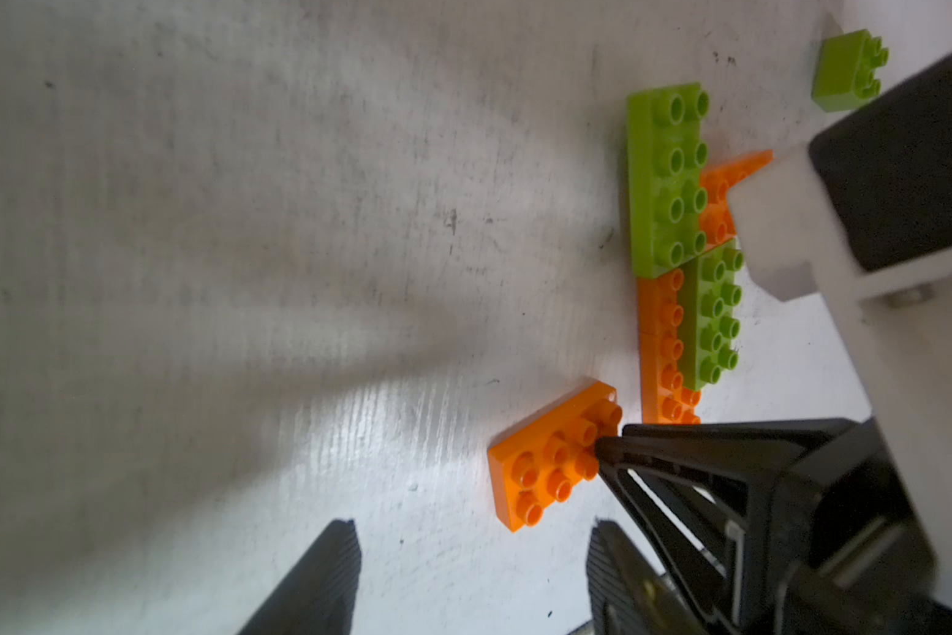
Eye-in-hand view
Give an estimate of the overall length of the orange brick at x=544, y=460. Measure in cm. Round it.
6
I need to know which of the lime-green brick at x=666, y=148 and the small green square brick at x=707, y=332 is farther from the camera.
small green square brick
